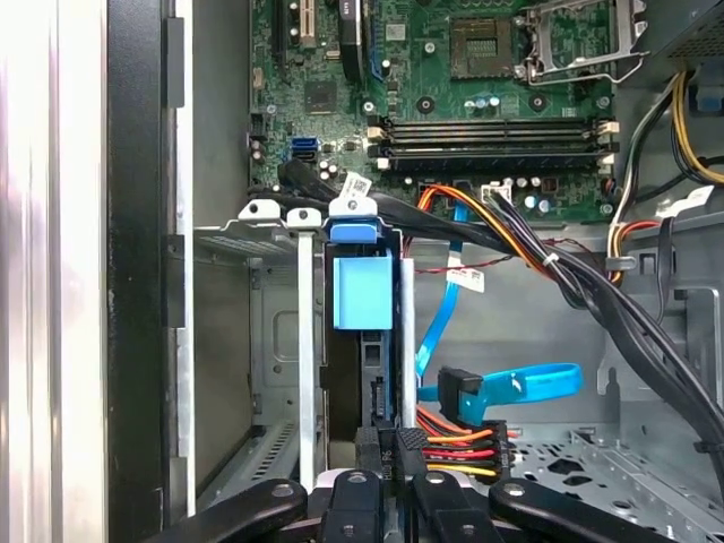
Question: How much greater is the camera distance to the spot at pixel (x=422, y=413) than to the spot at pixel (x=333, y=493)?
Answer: 4.0 inches

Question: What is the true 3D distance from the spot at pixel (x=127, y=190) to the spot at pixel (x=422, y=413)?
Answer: 6.0 inches

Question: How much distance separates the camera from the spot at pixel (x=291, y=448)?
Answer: 9.8 inches

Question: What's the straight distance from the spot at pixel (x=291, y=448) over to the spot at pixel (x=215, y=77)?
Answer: 8.2 inches

